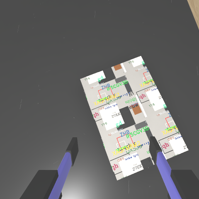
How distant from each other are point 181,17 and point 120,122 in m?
0.276

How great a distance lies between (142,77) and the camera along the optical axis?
0.228m

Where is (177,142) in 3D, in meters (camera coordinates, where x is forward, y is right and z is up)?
(0.198, 0.125, -0.069)

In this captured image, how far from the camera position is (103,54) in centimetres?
27.7

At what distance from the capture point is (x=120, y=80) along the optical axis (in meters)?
0.232

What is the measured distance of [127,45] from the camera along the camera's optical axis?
276 millimetres

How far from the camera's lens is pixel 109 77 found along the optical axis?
0.235 metres

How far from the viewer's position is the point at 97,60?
0.275m

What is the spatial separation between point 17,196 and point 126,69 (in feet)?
0.963

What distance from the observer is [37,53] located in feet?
0.968

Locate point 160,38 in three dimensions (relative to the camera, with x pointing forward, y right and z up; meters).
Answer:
(0.270, 0.133, 0.132)

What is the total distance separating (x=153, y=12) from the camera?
286mm

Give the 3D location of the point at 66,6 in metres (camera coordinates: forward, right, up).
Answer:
(0.315, -0.078, 0.221)

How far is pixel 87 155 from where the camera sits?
9.30 inches
